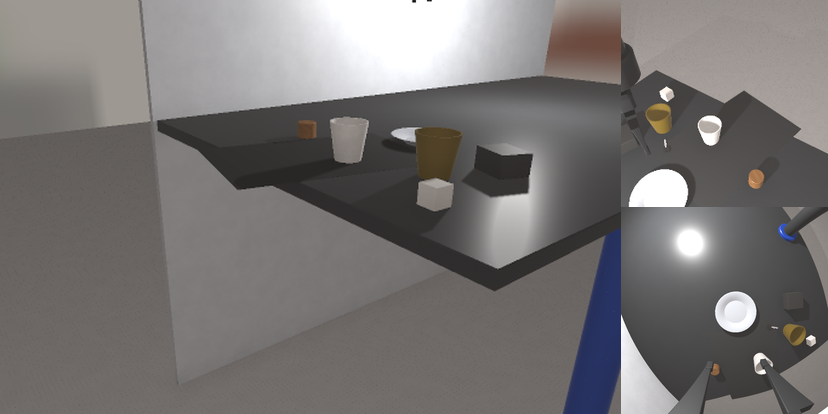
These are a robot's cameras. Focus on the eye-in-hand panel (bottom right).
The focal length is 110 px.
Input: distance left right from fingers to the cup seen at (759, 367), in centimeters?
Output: 11.8 centimeters right
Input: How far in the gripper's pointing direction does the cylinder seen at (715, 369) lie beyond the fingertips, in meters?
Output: roughly 0.252 meters
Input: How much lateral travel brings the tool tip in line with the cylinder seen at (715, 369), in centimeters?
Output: 6.7 centimeters left
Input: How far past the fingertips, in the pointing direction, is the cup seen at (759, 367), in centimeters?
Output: roughly 25.5 centimeters
